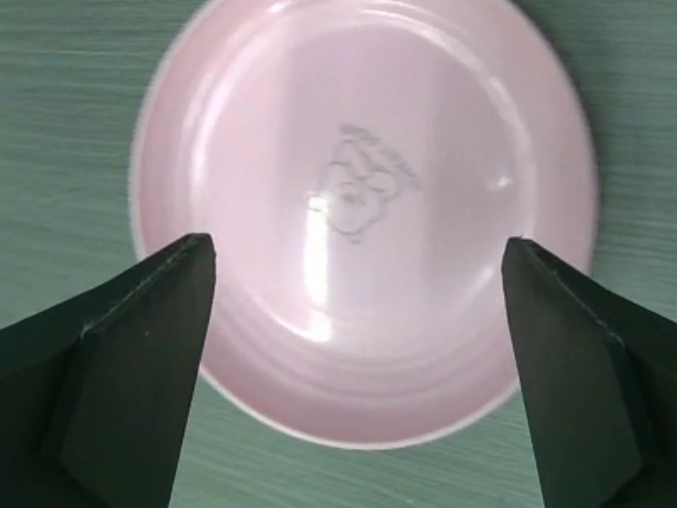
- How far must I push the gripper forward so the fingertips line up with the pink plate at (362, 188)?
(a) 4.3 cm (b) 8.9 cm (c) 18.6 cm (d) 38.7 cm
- (b)
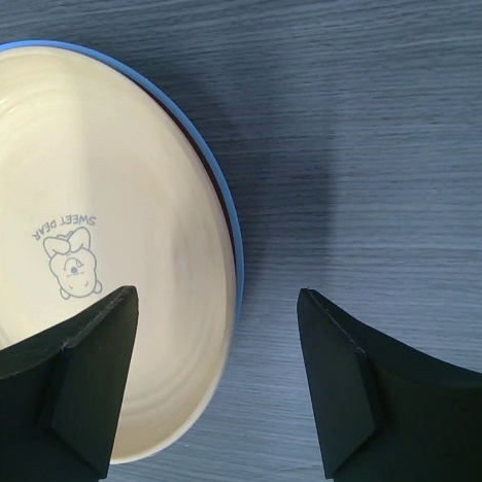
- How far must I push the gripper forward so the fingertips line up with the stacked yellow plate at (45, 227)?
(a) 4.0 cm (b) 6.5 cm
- (b)
